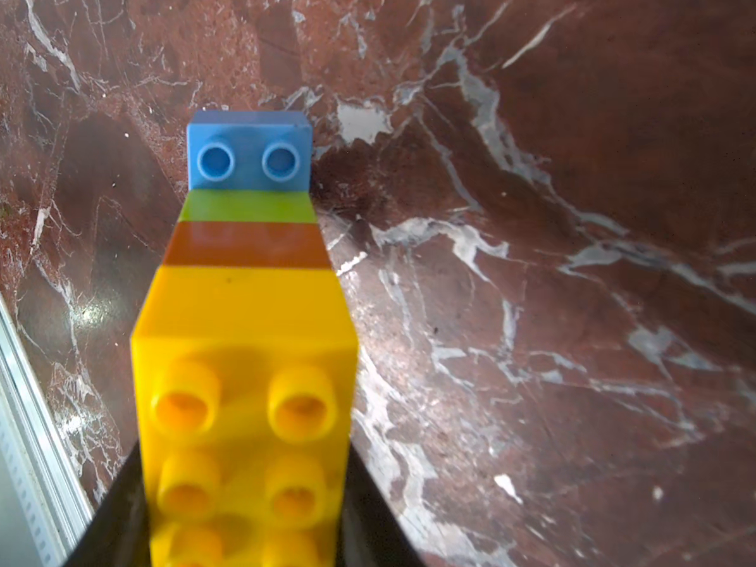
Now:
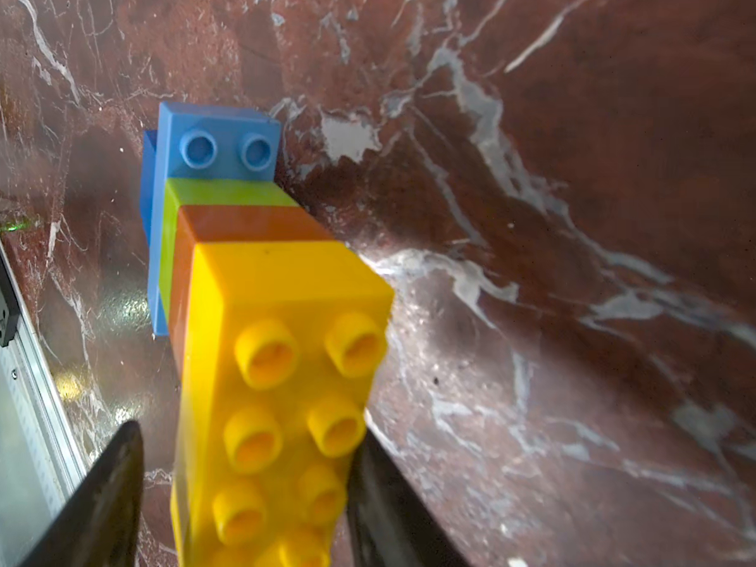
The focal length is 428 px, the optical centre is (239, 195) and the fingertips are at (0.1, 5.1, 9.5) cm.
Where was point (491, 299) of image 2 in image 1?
[485, 256]
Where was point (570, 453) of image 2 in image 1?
[547, 379]
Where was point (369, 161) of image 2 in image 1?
[381, 143]
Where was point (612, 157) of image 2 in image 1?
[586, 137]
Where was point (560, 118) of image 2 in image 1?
[545, 106]
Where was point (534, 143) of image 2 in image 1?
[524, 126]
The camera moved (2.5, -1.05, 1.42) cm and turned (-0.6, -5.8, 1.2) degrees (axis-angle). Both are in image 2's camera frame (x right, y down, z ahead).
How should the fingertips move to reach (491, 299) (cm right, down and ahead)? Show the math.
Match in image 1: (485, 256)
Lens distortion: small
Without the rotation = (485, 256) rotated by (0.6, 5.8, -1.2) degrees = (547, 249)
Parallax in x = 547 - 491 = 56 px
Pixels from centre = 547 - 239 = 308 px
Depth = (focal length * move right - pixels from centre * move ahead) / parallax = (428 * 2.5 - 308 * 1.42) / 56 = (1070 - 437.36) / 56 = 632.64 / 56 = 11.3 cm
Right of the camera ≈ 6.7 cm
Down from the camera ≈ 2.6 cm
Offset = (right, down, depth) - fingertips = (6.7, 2.6, 11.3) - (0.1, 5.1, 9.5) = (6.6, -2.5, 1.8) cm
Is that point where the fingertips would close? no
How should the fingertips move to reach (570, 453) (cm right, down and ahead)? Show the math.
Match in image 1: (547, 379)
Lens distortion: small
Without the rotation = (547, 379) rotated by (0.6, 5.8, -1.2) degrees = (621, 382)
Parallax in y = 382 - 453 = -71 px
Pixels from centre = 382 - 195 = 187 px
Depth = (focal length * move down - pixels from centre * move ahead) / parallax = (428 * (-1.05) - 187 * 1.42) / (-71) = (-449.4 - 265.54) / (-71) = -714.94 / (-71) = 10.1 cm
Right of the camera ≈ 7.8 cm
Down from the camera ≈ 5.7 cm
Offset = (right, down, depth) - fingertips = (7.8, 5.7, 10.1) - (0.1, 5.1, 9.5) = (7.7, 0.6, 0.6) cm
Is that point where the fingertips would close? no
